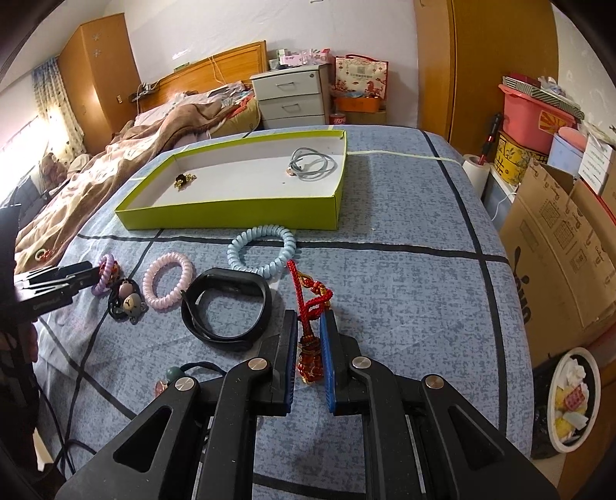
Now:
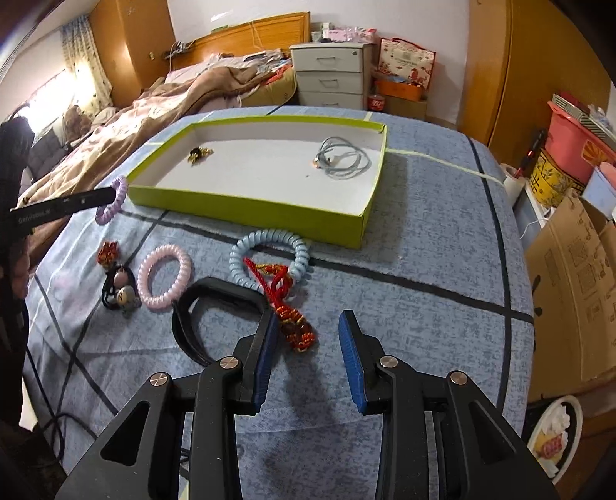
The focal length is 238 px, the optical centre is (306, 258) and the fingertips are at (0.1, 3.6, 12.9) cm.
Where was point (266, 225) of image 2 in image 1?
[255, 223]
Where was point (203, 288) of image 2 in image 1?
[207, 278]
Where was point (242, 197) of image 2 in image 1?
[230, 199]
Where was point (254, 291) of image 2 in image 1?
[253, 273]
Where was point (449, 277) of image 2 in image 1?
[419, 237]
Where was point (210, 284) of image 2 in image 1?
[213, 273]
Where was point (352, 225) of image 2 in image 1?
[327, 209]
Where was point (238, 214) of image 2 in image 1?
[229, 218]
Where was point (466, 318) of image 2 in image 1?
[442, 265]
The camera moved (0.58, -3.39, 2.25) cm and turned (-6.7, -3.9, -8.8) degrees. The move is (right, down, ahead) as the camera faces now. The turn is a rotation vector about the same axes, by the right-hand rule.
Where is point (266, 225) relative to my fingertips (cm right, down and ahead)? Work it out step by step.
In image 1: (255, 223)
Lens distortion: small
Corrected for the turn = (255, 223) rotated by (6.7, 3.9, 8.8) degrees = (279, 188)
Disparity in y = 188 − 225 = -37 px
Pixels from centre = 188 − 258 = -70 px
Depth = (focal length × move down − pixels from centre × move ahead) / disparity = (238 × (-3.39) − (-70) × 2.25) / (-37) = (-806.82 − (-157.5)) / (-37) = -649.32 / (-37) = 17.5 cm
Right of the camera = (x − centre x) × depth / focal length = (266 − 306) × 17.5 / 238 = -2.9 cm
Down from the camera = (y − centre y) × depth / focal length = (225 − 258) × 17.5 / 238 = -2.4 cm
Offset = (right, down, depth) − fingertips = (-2.9, -2.4, 17.5) − (0.1, 3.6, 12.9) = (-3.0, -6.0, 4.6) cm
Between the fingers? no
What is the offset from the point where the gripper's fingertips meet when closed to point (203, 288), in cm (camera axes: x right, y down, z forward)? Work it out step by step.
In image 1: (207, 278)
Lens distortion: small
Corrected for the turn = (207, 278) rotated by (6.7, 3.9, 8.8) degrees = (226, 236)
Disparity in y = 236 − 288 = -52 px
Pixels from centre = 236 − 258 = -22 px
Depth = (focal length × move down − pixels from centre × move ahead) / disparity = (238 × (-3.39) − (-22) × 2.25) / (-52) = (-806.82 − (-49.5)) / (-52) = -757.32 / (-52) = 14.6 cm
Right of the camera ≈ -6.8 cm
Down from the camera ≈ 2.0 cm
Offset = (right, down, depth) − fingertips = (-6.8, 2.0, 14.6) − (0.1, 3.6, 12.9) = (-6.9, -1.6, 1.7) cm
Between the fingers? no
